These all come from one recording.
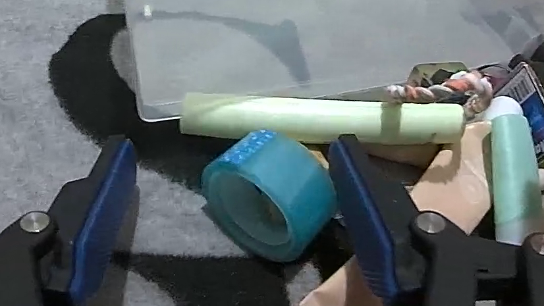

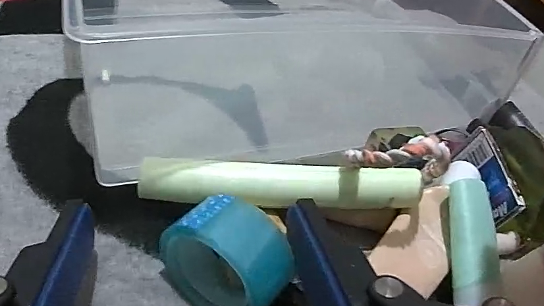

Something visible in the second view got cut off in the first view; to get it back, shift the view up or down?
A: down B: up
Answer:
B
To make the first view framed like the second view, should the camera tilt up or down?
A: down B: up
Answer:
B
